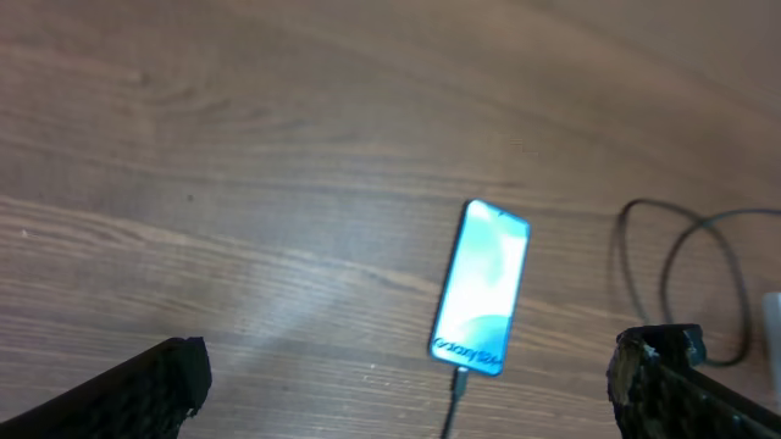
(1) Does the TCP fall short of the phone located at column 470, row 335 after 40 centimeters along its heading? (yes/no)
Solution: no
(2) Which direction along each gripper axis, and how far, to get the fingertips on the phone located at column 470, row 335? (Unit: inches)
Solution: right: 2.9 inches, down: 7.2 inches, forward: 8.3 inches
